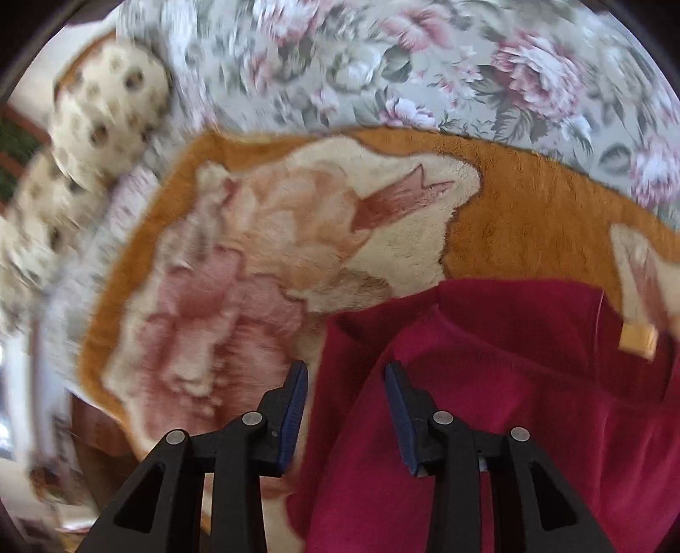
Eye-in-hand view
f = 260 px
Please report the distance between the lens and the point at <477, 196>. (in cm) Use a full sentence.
From where the picture was taken, the point at <477, 196> is about 18.0 cm away.
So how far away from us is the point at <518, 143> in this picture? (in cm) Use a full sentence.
The distance between the lens and the point at <518, 143> is 17.3 cm.
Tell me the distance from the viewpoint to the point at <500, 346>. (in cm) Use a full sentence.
From the lens, the point at <500, 346> is about 12.3 cm away.
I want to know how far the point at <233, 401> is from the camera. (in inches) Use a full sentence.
The point at <233, 401> is at a depth of 7.3 in.
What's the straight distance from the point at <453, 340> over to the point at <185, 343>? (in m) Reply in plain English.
Straight-line distance, the point at <453, 340> to the point at <185, 343>: 0.232 m.
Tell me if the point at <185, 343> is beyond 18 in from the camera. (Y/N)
N.
